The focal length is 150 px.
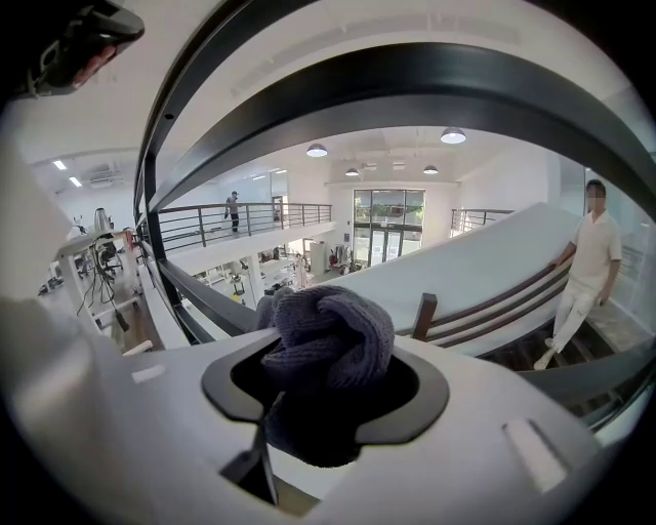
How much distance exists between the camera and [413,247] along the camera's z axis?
5.202 metres

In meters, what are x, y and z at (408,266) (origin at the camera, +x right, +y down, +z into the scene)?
(0.626, 0.062, 1.083)

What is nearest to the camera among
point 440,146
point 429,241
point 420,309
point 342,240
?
point 420,309

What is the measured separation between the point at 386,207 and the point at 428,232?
5.651 ft

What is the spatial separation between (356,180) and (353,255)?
2.902m

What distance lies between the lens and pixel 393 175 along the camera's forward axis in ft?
14.517

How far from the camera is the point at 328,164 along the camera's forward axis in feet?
17.154

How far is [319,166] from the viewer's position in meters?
4.932

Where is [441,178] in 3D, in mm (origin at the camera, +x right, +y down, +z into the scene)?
(3534, -2420, 3755)

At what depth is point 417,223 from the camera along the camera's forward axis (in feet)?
16.064

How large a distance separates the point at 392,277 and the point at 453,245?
514mm

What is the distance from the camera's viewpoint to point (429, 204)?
14.513 feet

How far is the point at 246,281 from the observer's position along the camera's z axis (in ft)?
17.178

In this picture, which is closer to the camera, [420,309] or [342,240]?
[420,309]

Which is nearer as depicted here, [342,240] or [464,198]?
[464,198]

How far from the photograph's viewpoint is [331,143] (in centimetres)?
383.6

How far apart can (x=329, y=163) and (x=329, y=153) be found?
785mm
